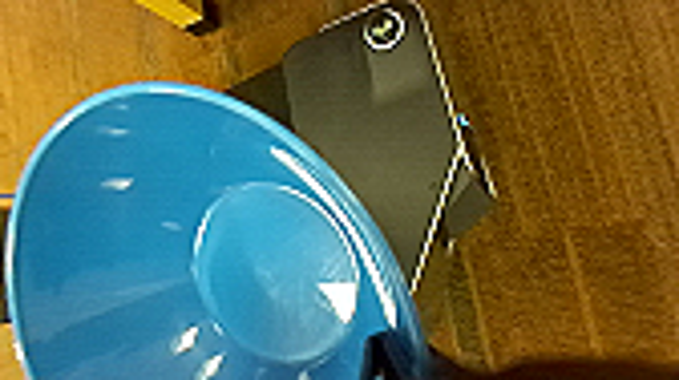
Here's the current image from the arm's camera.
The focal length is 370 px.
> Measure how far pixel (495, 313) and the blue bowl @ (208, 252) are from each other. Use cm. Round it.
70 cm or so.
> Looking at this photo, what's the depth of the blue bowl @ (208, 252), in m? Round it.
0.20 m, roughly.
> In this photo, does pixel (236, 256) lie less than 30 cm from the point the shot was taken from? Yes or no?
Yes.
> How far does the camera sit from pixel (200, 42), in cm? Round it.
100 cm from the camera.
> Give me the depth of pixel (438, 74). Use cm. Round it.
About 48 cm from the camera.
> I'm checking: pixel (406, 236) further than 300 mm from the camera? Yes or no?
Yes.
